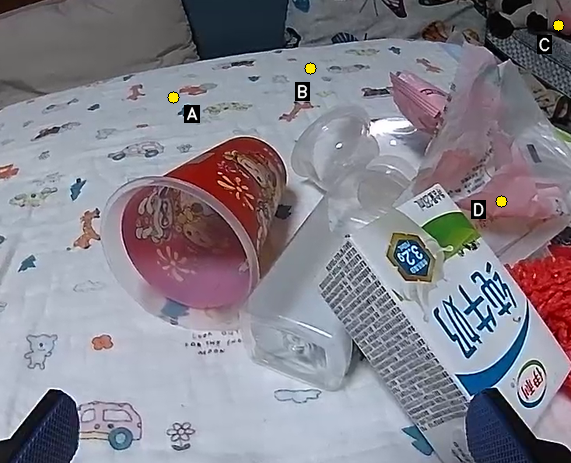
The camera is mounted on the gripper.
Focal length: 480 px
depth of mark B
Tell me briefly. Somewhere near 22.9 inches.
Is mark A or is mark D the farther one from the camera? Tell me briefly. It's mark A.
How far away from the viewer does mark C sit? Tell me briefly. Somewhere near 43.7 inches.
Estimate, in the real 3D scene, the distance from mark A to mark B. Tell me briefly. ~6.9 inches
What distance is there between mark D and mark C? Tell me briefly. It comes to 49.0 inches.
